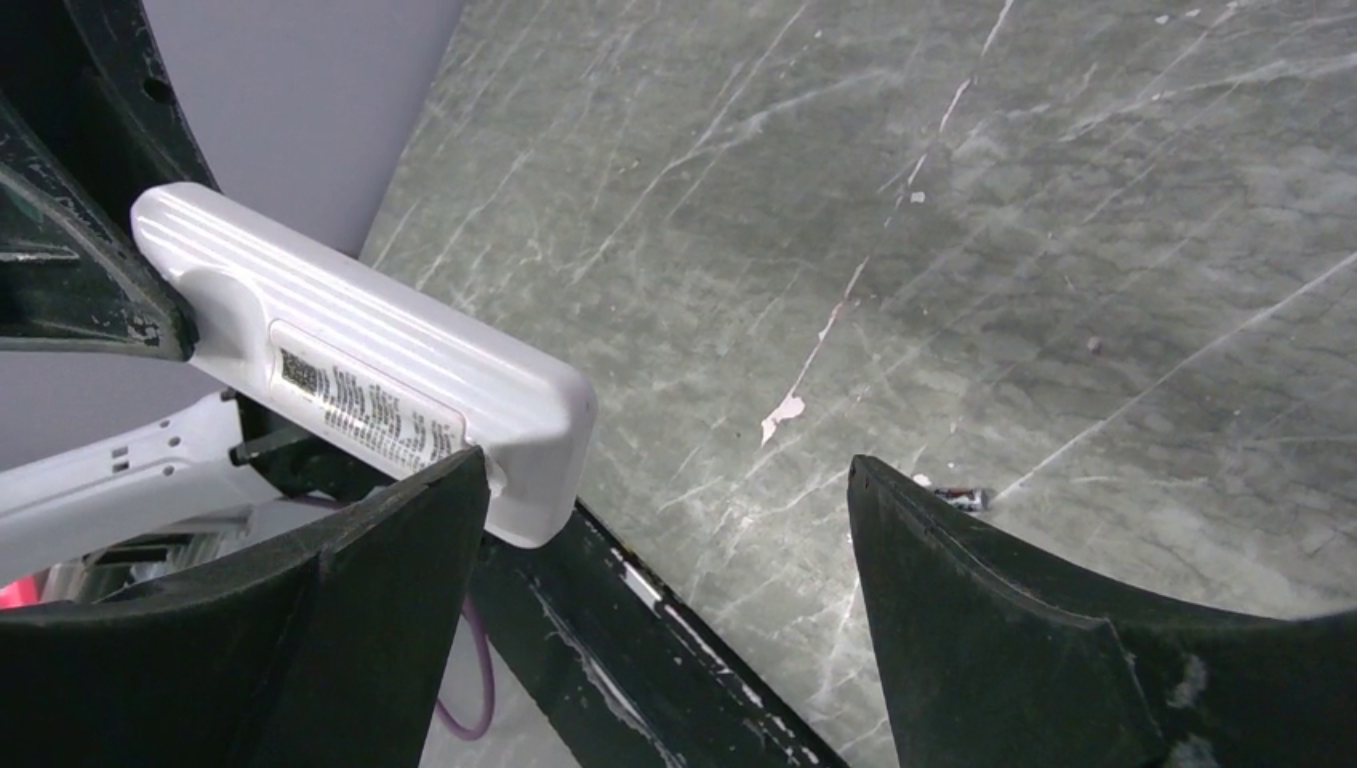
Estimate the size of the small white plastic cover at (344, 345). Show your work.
True size: about 12.5 cm
Opposite edges: (133, 228), (579, 476)
Apparent size = sqrt((579 - 133)^2 + (476 - 228)^2) = 510 px
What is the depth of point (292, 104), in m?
0.613
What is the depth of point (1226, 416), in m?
0.263
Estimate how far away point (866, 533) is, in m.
0.132
